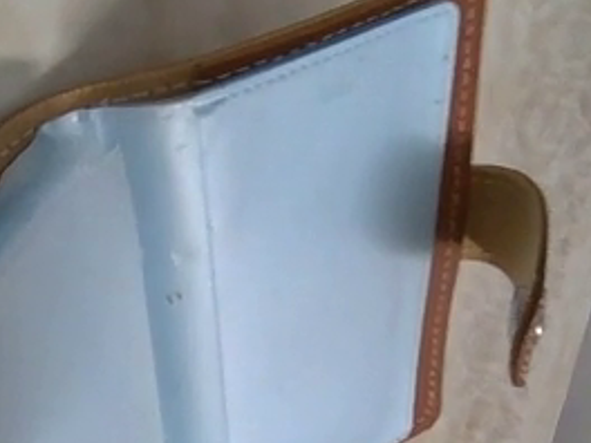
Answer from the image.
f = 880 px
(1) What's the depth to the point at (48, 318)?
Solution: 0.104 meters
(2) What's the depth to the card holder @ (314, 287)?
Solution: 0.153 meters
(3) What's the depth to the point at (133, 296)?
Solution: 0.125 meters
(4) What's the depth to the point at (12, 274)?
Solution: 0.096 meters
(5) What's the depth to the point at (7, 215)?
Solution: 0.099 meters
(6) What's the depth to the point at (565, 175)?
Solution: 0.450 meters
